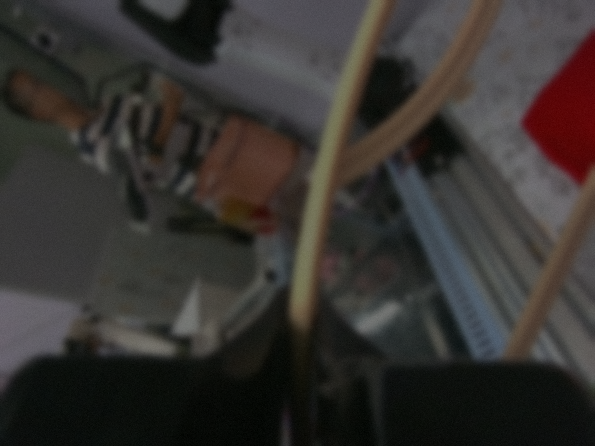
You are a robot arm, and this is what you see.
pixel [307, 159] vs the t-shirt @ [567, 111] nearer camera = the t-shirt @ [567, 111]
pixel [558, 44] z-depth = 43.1 cm
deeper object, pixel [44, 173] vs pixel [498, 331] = pixel [44, 173]
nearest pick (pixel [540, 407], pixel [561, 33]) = pixel [540, 407]
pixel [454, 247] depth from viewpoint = 47.2 cm
